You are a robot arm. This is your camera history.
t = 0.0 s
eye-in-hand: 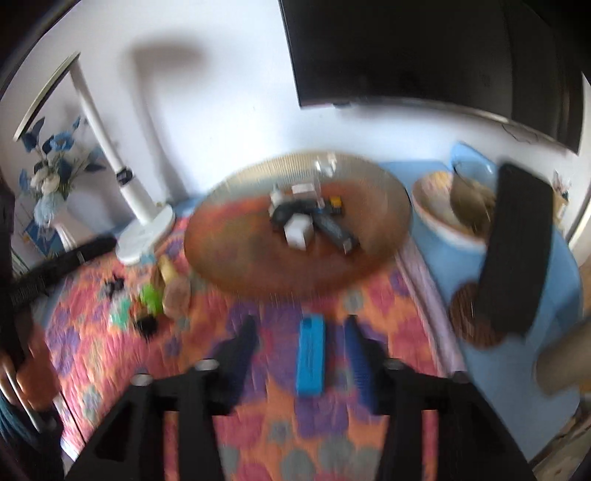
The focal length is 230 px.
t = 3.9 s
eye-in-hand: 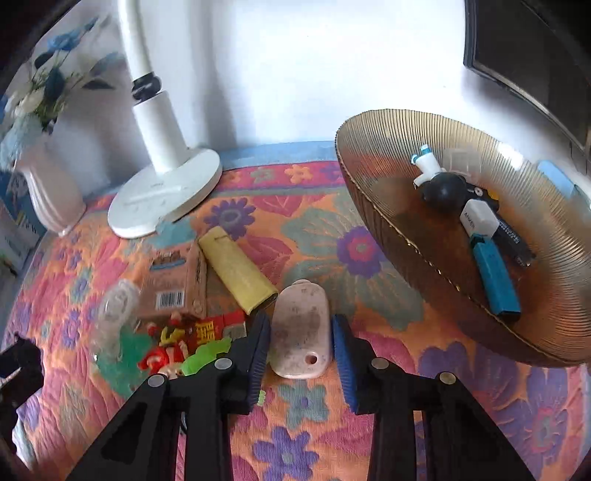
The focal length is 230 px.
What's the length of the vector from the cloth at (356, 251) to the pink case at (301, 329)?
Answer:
Roughly 3.0 inches
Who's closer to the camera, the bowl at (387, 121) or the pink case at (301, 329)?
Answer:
The pink case
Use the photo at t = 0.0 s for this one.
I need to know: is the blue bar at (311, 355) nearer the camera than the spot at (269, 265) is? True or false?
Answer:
True
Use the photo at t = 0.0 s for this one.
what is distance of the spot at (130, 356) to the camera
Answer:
Roughly 9.1 inches
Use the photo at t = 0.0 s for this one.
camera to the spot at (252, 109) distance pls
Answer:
Roughly 13.7 inches
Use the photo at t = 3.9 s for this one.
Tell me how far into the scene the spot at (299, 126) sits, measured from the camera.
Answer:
Roughly 11.4 inches
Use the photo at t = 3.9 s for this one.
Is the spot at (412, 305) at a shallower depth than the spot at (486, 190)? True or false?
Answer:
True
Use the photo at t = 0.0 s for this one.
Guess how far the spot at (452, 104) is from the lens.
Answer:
Roughly 9.8 inches
